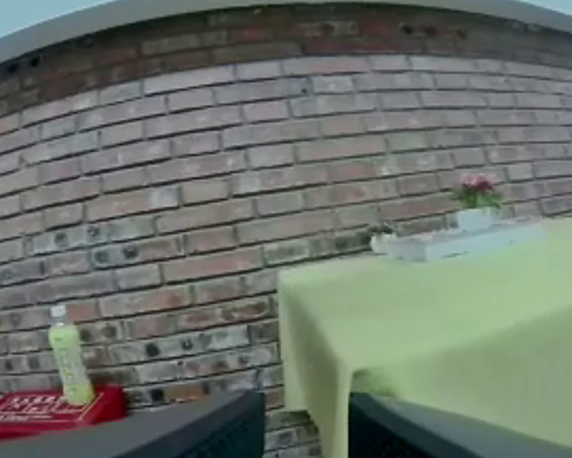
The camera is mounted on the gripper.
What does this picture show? It shows a table with a yellow-green cloth and a potted flower by a brick wall, with a bottle on a red surface to the left.
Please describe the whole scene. A table covered with a yellow-green cloth stands in front of a brick wall, with a long white tray or box and a small potted plant with pinkish-red flowers on it. To the left, a bottle with a white cap and a yellow-green label or contents stands on something red with white markings. The dark fingers of a gripper show along the bottom edge.
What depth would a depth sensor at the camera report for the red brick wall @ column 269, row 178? 76.2 cm
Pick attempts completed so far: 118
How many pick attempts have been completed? 118 pick attempts
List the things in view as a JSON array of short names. ["brick wall", "yellow-green tablecloth", "potted plant with pinkish-red flowers", "long white tray or box", "bottle with white cap", "red object with white markings", "dark gripper fingers"]
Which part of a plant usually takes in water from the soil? The roots
